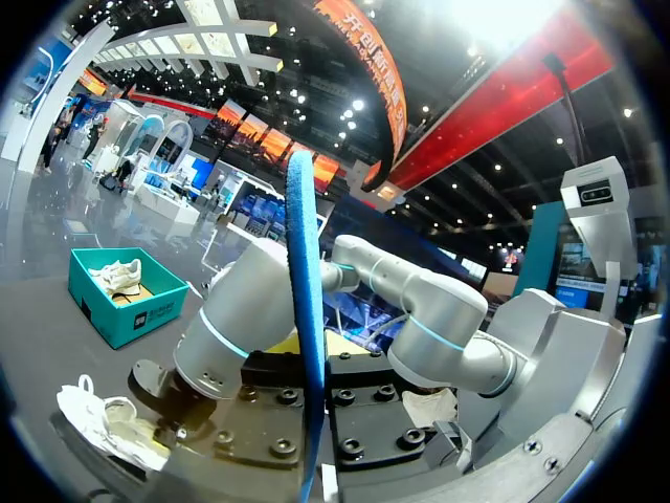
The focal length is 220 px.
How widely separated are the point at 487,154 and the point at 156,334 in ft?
21.261

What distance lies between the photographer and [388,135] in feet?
16.097

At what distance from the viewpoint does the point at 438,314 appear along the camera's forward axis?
0.297 m

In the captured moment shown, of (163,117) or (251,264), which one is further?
(163,117)

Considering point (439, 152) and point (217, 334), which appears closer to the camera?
point (217, 334)

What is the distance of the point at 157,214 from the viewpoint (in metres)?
4.010

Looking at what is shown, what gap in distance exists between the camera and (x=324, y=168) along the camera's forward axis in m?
7.022

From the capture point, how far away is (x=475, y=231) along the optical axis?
677.5 cm

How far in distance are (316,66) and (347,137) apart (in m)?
2.636

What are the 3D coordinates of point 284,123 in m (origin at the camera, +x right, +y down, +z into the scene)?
(-1.455, -4.295, 6.504)

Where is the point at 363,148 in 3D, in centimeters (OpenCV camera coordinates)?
(114.3, -321.8, 639.9)

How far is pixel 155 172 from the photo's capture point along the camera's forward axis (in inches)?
150.75

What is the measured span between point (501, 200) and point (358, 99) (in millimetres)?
5113

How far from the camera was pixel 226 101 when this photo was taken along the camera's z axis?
586.5 cm

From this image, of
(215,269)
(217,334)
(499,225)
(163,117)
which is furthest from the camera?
(499,225)

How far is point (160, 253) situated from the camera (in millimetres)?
2622

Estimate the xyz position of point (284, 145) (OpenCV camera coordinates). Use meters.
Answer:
(-1.434, -3.502, 6.693)

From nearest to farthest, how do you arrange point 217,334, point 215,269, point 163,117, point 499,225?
point 217,334 < point 215,269 < point 163,117 < point 499,225

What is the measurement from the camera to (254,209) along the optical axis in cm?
673.1

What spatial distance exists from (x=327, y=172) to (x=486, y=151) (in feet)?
16.333

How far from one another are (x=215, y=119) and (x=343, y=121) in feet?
14.586

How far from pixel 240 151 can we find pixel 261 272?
757.6 centimetres

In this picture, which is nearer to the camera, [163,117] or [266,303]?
[266,303]
